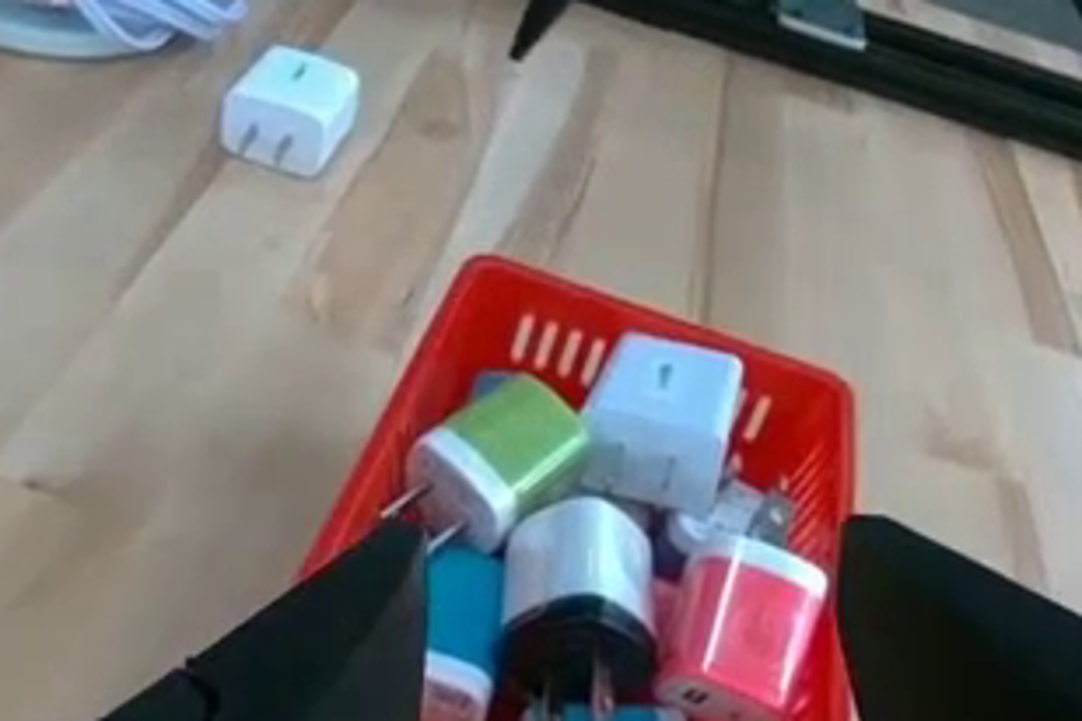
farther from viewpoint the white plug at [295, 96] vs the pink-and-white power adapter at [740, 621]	the white plug
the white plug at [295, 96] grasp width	44 millimetres
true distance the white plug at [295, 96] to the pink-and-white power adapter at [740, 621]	270 millimetres
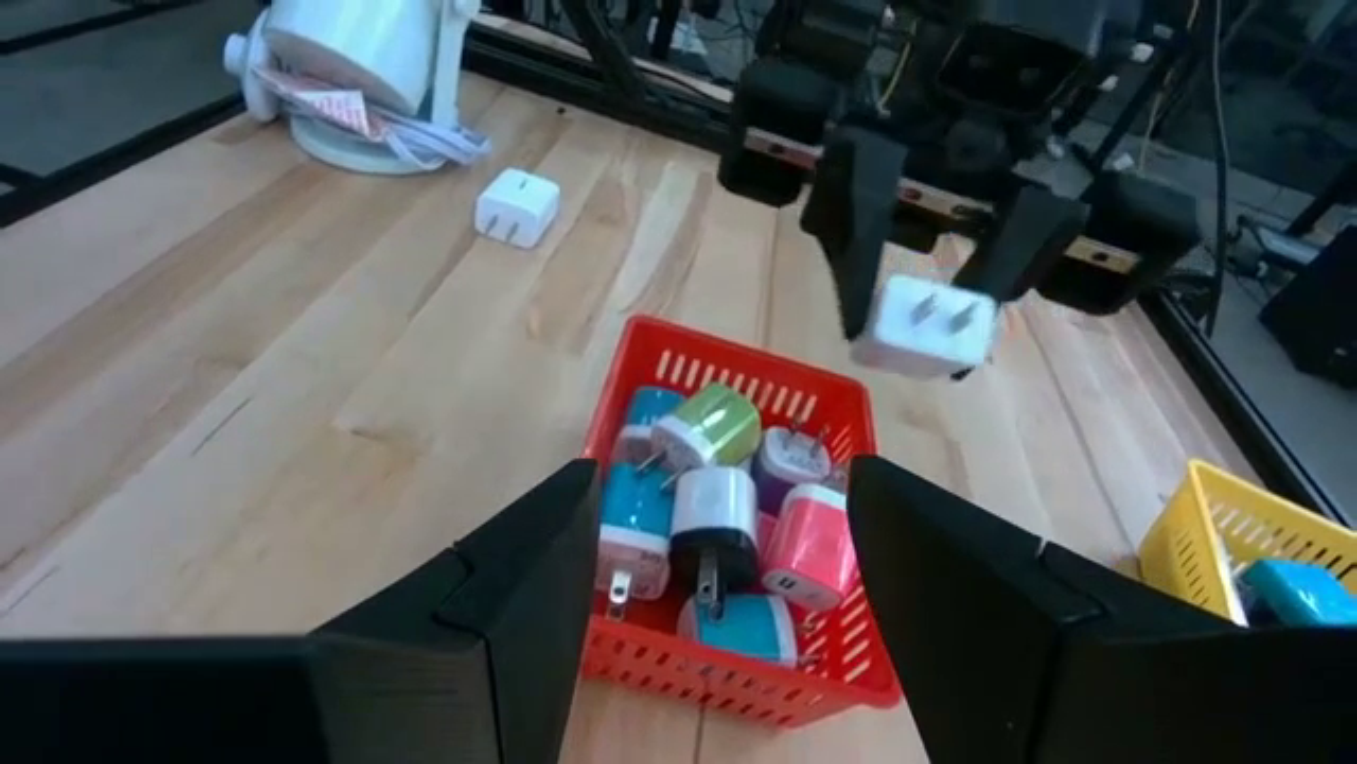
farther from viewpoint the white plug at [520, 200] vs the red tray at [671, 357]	the white plug
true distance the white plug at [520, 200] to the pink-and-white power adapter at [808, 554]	284 millimetres
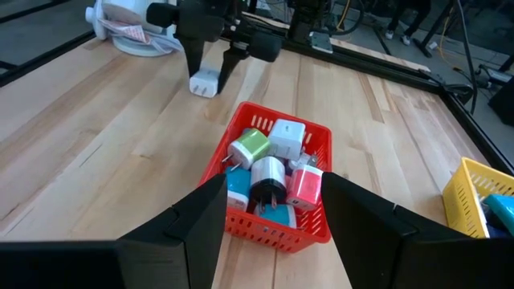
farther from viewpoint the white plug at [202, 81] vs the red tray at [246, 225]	the white plug
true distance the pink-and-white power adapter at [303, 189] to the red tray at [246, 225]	61 millimetres
